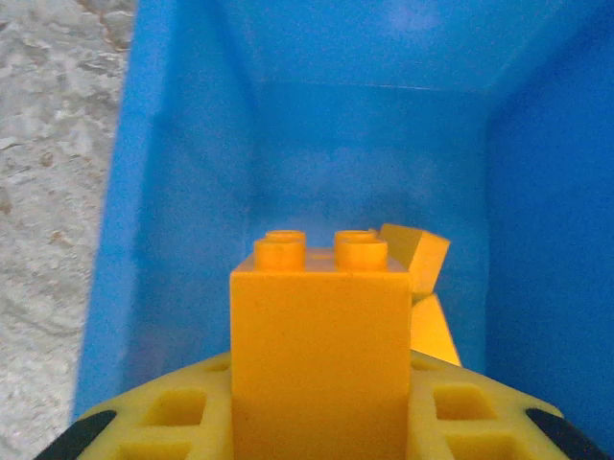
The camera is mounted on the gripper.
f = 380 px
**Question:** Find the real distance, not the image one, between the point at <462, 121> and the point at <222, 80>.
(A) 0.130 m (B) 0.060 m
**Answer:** (A)

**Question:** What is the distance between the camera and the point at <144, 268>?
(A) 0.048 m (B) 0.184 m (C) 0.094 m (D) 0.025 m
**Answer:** (C)

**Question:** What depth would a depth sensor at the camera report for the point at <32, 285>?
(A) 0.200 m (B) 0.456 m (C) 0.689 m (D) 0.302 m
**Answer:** (A)

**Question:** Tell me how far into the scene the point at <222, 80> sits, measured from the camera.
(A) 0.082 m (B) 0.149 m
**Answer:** (B)

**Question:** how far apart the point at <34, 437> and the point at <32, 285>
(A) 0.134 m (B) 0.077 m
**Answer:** (B)

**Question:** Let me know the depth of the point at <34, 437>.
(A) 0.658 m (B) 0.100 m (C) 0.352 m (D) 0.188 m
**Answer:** (D)

